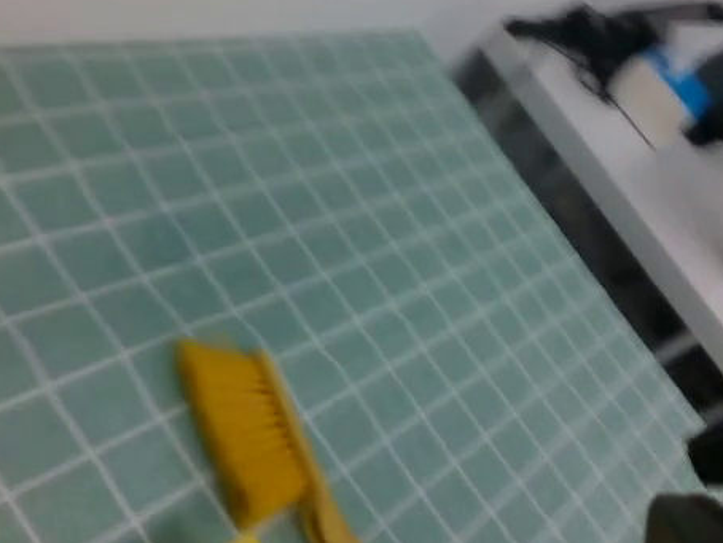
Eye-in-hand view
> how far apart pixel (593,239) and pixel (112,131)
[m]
approx. 0.580 m
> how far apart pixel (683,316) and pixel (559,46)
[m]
approx. 0.355 m
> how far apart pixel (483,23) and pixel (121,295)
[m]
approx. 0.644 m
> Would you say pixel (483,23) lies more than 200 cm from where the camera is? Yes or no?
no
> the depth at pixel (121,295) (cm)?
approx. 60.4 cm
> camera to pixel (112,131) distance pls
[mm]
approx. 698 mm
